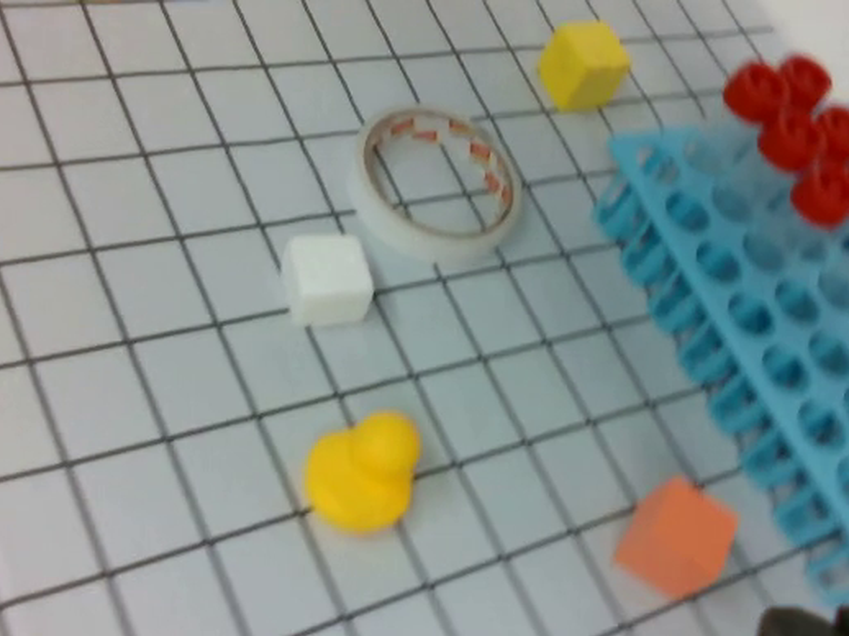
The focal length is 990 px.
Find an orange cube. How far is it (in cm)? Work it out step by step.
Location: (676, 535)
Endpoints: (648, 586), (709, 495)
Size in the image = √((709 − 648)² + (586 − 495)²) = 110 px
Real size ≈ 5.0 cm
Depth = focal length × real size / size in the image = 990 × 5.0 / 110 = 45.0 cm
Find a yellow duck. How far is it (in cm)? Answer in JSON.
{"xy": [359, 476], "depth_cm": 40.9}
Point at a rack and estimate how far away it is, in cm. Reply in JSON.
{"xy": [828, 395], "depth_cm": 48.1}
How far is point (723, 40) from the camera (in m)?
0.70
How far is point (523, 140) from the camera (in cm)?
58.1
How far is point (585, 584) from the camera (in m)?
0.45
